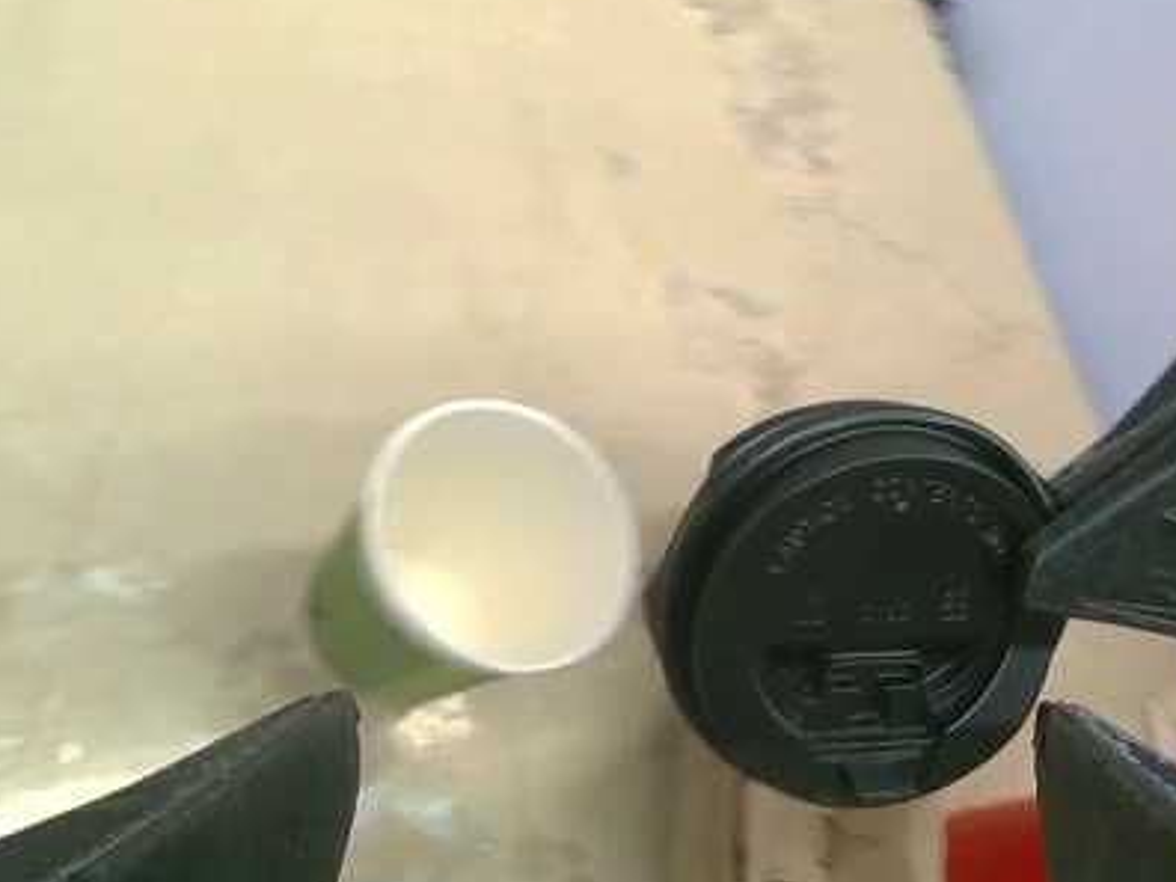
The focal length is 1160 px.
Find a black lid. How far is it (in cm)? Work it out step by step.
Location: (833, 613)
Endpoints: (839, 405), (865, 802)
Size in the image = sqrt((865 - 839)**2 + (802 - 405)**2) = 398 px
True size ~ 8.4 cm
Depth = focal length * true size / size in the image = 1160 * 8.4 / 398 = 24.5 cm
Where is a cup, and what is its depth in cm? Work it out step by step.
Location: (482, 562)
Endpoints: (312, 587), (627, 502)
Size in the image = sqrt((627 - 312)**2 + (587 - 502)**2) = 326 px
True size ~ 10.7 cm
Depth = focal length * true size / size in the image = 1160 * 10.7 / 326 = 38.1 cm
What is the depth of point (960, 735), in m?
0.244
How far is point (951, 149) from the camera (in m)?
0.804
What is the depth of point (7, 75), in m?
0.416
